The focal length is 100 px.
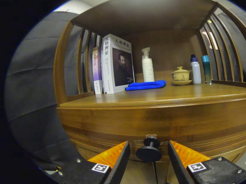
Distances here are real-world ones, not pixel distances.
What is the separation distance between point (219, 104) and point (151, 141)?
4.99 inches

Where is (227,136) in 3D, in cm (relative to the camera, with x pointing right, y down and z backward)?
(18.0, 9.0, -8.2)

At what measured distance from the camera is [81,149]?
0.762 feet

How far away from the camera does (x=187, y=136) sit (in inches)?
4.65

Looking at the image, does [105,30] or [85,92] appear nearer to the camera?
[85,92]

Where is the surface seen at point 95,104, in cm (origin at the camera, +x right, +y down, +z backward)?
(-5.5, 2.8, -19.6)

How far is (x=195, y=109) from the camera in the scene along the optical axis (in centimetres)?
11.3

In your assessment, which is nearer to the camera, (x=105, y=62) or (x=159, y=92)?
(x=159, y=92)

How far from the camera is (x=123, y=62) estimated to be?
402 millimetres

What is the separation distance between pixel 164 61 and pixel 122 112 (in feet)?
1.36

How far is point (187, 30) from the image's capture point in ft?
1.18

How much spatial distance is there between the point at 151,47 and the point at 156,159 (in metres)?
0.54

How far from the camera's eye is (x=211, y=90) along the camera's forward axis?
0.15 m

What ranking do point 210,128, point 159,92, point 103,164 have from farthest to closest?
point 159,92 → point 210,128 → point 103,164

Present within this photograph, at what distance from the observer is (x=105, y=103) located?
0.613 ft

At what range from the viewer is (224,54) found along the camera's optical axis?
187 mm

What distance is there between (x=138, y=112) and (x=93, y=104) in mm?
98

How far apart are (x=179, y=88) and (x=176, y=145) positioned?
0.20 metres

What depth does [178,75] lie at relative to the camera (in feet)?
1.04

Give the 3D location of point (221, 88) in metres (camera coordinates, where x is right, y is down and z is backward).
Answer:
(0.233, -0.018, -0.154)

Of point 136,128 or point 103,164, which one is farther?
point 136,128

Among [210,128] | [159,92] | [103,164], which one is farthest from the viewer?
[159,92]

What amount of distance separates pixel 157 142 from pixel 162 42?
522 millimetres
